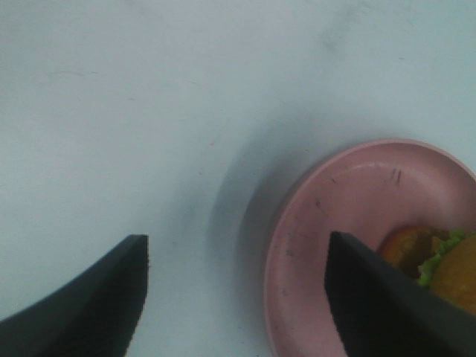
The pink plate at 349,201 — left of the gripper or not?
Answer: no
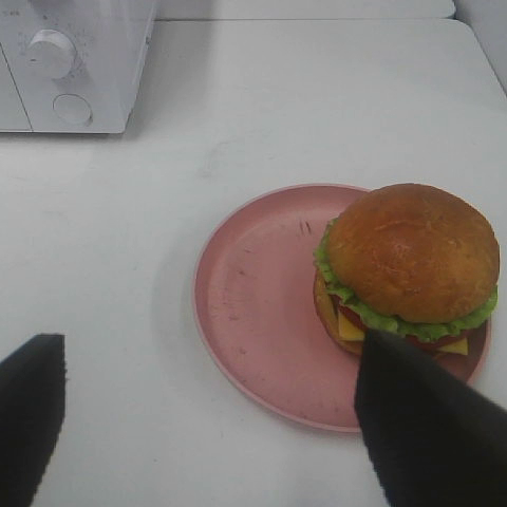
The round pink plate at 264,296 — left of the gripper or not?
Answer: no
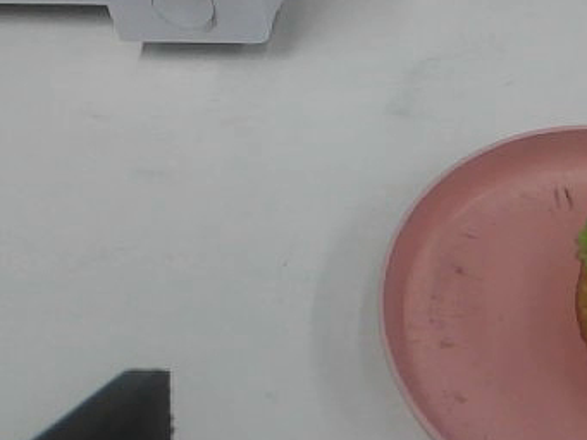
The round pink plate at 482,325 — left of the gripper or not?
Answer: no
